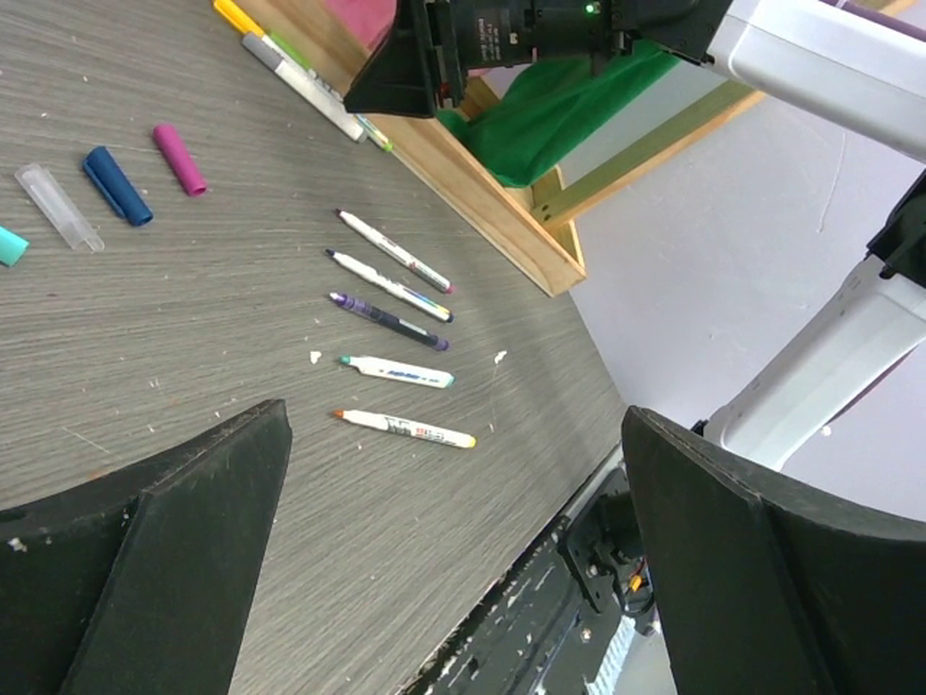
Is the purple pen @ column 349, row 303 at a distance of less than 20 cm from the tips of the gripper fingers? no
